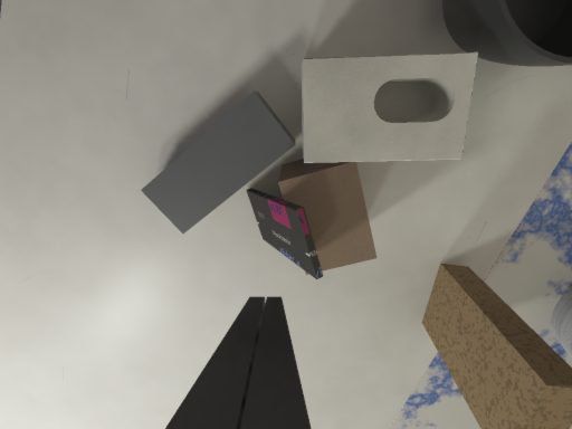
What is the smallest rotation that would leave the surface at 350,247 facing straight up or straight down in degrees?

0°

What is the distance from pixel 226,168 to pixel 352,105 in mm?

100 millimeters

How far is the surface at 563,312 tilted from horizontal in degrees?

78°

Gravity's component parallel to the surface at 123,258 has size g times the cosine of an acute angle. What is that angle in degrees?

90°

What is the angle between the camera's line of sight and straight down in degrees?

20°

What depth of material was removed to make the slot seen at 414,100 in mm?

31 millimeters

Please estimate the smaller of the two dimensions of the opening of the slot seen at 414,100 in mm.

22 millimeters

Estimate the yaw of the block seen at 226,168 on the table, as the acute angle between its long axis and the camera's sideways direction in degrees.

38°

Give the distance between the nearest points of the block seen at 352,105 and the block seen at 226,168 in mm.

5 millimeters

